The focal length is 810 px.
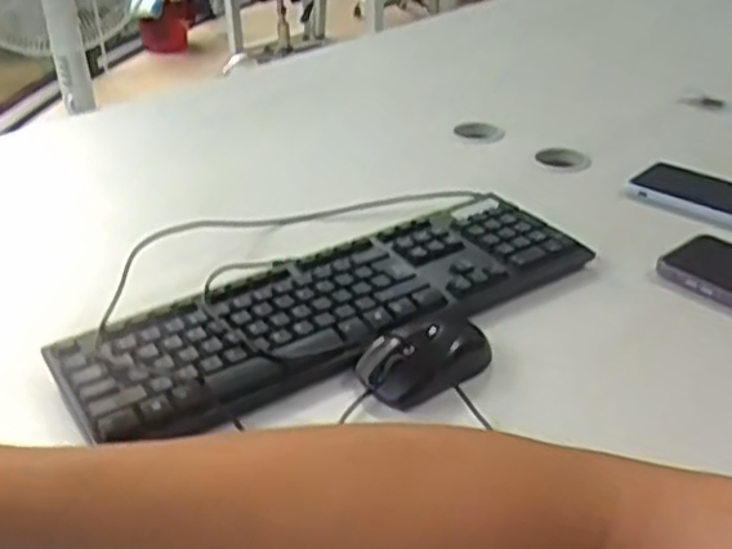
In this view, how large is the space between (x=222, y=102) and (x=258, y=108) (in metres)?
0.12

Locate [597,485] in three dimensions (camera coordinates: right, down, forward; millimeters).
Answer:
(81, 74, 285)

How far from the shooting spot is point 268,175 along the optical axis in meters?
1.54

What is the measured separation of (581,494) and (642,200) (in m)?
0.59

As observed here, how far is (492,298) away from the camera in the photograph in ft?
2.17

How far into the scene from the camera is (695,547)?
0.868 ft

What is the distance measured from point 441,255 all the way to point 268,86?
0.82 meters

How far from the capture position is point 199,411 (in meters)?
0.53

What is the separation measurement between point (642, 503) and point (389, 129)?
39.73 inches

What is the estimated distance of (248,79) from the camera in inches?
57.43

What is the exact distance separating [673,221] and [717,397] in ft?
0.69

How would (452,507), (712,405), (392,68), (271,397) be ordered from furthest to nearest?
(392,68) → (712,405) → (271,397) → (452,507)

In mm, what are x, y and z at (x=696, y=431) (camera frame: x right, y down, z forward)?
(276, 131, 684)

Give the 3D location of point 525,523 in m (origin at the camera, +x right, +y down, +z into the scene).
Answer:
(0.054, 0.085, 0.277)

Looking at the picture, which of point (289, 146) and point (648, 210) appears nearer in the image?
point (648, 210)

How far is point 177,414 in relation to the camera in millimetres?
530

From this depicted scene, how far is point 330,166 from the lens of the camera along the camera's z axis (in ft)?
4.68

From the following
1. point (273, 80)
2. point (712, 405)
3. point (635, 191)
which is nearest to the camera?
point (712, 405)

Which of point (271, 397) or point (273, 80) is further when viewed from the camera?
point (273, 80)

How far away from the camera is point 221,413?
1.722 ft

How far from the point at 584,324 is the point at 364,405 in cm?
22.8

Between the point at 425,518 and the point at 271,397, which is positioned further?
the point at 271,397

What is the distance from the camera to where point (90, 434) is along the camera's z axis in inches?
20.92
